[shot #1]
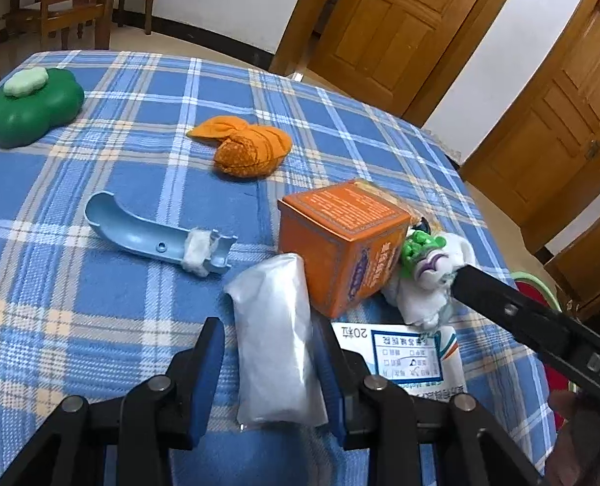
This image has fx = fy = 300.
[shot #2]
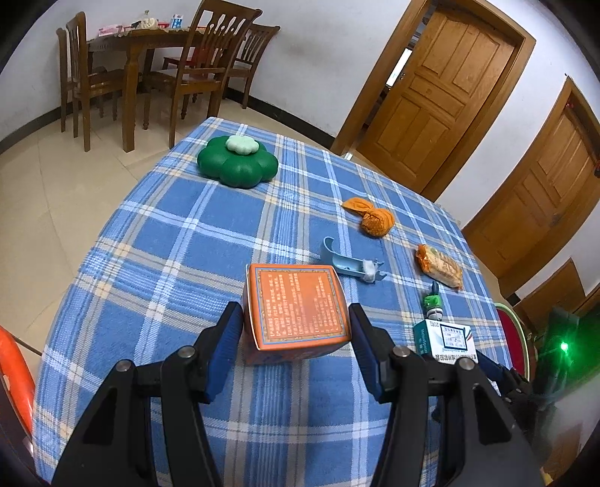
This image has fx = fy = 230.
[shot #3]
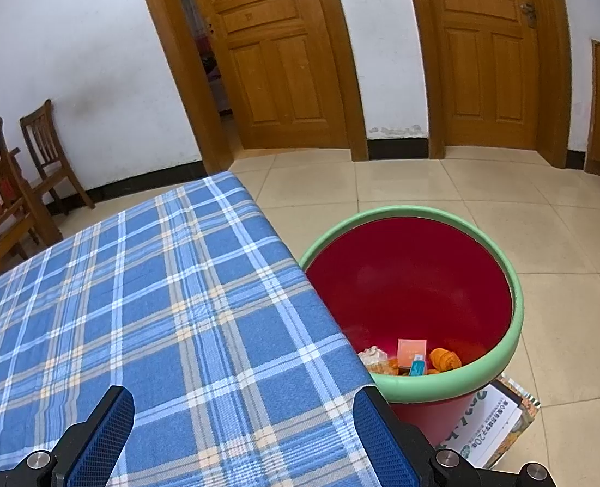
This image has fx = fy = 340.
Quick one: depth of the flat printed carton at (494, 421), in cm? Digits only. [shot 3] 38.5
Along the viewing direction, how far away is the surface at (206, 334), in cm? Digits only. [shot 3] 25.6
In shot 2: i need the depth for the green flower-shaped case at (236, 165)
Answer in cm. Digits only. 22.7
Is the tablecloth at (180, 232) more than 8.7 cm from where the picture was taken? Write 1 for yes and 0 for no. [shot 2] 1
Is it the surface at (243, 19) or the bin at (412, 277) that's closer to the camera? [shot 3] bin at (412, 277)
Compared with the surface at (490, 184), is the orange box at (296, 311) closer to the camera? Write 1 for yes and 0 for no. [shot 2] 1
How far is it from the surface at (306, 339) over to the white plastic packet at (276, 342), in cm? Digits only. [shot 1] 1.1
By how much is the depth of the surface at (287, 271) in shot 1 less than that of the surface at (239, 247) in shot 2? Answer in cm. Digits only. 7.4
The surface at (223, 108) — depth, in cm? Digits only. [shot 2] 178.9
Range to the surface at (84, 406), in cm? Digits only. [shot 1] 5.5
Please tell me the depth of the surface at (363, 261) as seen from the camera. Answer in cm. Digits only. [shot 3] 42.5
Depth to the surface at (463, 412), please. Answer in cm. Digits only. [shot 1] 6.2
